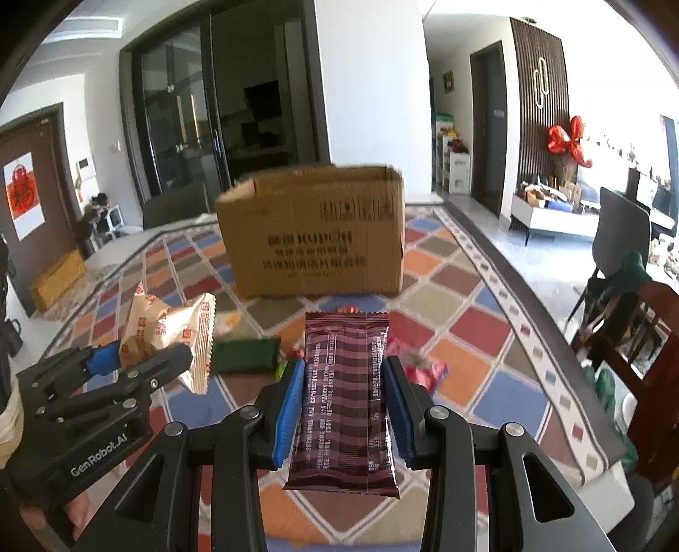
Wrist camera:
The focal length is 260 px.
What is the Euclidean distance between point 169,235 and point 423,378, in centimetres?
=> 85.9 cm
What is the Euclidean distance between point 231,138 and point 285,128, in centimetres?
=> 218.6 cm
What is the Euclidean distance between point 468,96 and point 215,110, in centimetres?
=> 314.3 cm
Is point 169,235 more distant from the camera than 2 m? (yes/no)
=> no
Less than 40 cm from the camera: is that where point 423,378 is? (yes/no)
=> yes
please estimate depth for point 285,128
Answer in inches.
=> 59.5 in
